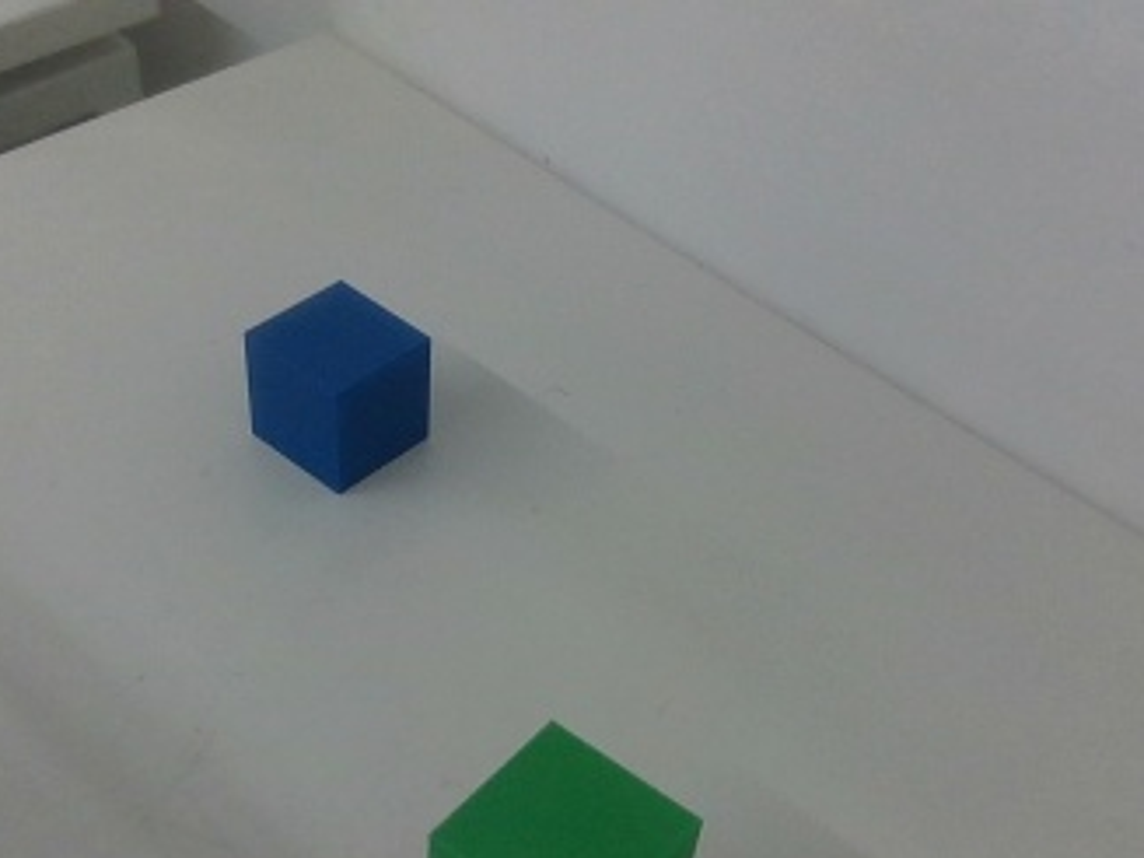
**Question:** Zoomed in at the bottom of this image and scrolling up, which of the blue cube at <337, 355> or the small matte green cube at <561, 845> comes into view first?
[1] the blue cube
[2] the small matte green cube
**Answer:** [2]

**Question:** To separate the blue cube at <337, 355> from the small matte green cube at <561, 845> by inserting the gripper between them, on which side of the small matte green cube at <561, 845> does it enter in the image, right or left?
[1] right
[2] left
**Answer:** [2]

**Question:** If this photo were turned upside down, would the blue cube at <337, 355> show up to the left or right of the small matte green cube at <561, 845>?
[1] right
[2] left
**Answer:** [1]

